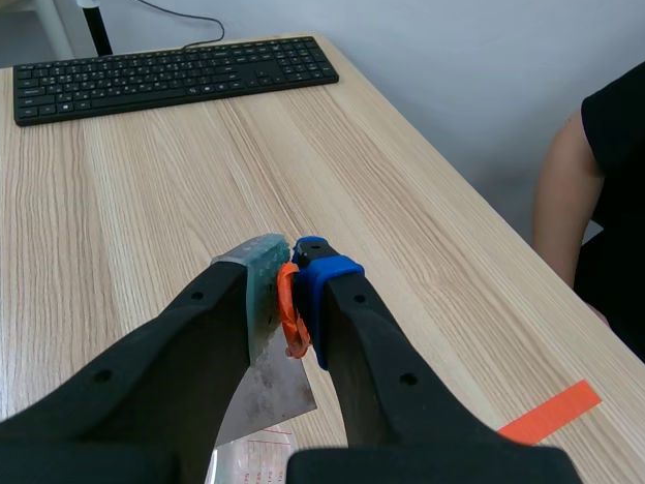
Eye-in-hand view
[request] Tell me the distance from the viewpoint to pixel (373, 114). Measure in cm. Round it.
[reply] 56cm
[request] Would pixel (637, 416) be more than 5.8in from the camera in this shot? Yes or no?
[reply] yes
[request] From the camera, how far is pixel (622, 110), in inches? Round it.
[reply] 19in
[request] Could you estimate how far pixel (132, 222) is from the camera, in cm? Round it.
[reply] 40cm
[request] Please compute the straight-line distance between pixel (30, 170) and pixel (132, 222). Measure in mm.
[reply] 143mm
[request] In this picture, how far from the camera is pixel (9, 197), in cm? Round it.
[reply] 41cm
